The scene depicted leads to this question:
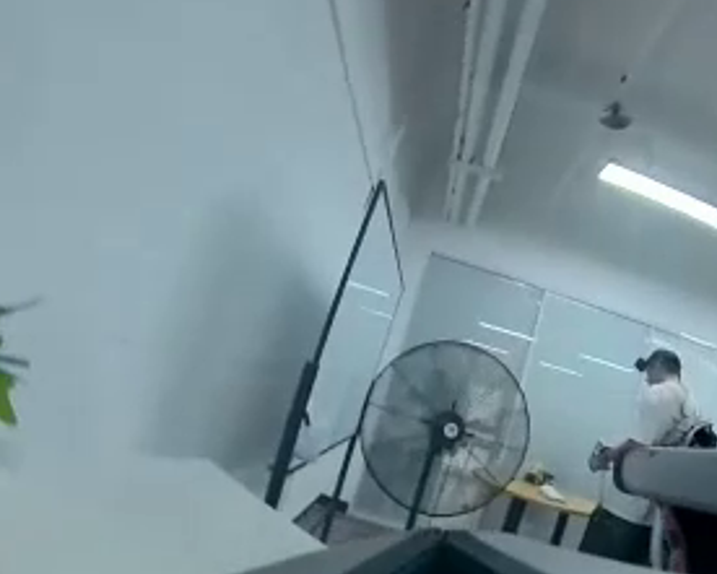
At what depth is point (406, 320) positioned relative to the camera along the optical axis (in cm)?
328.4

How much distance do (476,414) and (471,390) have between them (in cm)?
11.1

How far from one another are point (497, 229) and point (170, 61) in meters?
3.024

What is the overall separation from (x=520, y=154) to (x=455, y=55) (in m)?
1.022

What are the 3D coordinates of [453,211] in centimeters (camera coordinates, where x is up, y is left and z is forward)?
(66.6, -80.5, 331.5)

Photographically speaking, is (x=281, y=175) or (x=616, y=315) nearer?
(x=281, y=175)

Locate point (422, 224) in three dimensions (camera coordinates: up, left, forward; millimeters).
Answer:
(573, -565, 3515)

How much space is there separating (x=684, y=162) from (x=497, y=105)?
185.9 cm

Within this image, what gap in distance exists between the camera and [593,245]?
2.998m

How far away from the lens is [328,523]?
2.025m

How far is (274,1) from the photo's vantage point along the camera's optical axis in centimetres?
89.0

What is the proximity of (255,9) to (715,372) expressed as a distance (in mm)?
4034

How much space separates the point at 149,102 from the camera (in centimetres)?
68.3

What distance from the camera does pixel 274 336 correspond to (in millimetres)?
1527

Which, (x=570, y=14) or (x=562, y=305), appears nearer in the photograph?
(x=570, y=14)

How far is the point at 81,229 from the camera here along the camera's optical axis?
628 mm

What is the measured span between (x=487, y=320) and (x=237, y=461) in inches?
92.81

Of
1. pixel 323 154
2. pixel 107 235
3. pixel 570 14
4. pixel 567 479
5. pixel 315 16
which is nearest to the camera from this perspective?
pixel 107 235

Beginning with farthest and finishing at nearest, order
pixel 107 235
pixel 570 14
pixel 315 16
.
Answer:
pixel 570 14, pixel 315 16, pixel 107 235

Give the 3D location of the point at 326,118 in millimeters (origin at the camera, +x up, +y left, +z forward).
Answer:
(615, 129, 1410)

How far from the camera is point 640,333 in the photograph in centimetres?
283.4

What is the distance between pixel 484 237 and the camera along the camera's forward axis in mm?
3354
